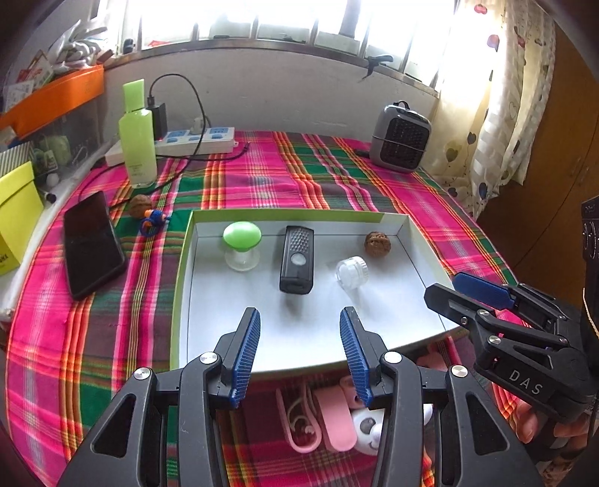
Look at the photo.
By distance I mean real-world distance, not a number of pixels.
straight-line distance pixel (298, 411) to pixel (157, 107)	454 millimetres
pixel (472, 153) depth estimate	556 millimetres
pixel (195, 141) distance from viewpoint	329 millimetres
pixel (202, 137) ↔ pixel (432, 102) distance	696 millimetres
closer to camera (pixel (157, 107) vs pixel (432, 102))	pixel (157, 107)
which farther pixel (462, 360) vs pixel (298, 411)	pixel (462, 360)
